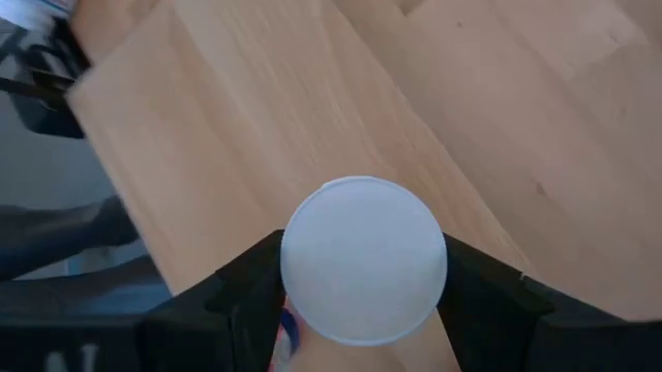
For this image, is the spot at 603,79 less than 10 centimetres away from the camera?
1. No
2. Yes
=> 1
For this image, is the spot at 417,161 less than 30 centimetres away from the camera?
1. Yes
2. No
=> 1
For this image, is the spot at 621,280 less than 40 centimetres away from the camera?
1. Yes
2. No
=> 1
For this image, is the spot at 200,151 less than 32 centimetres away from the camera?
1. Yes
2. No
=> 1
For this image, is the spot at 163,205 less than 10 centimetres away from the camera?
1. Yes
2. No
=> 2
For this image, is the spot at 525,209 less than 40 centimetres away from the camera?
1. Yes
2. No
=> 1
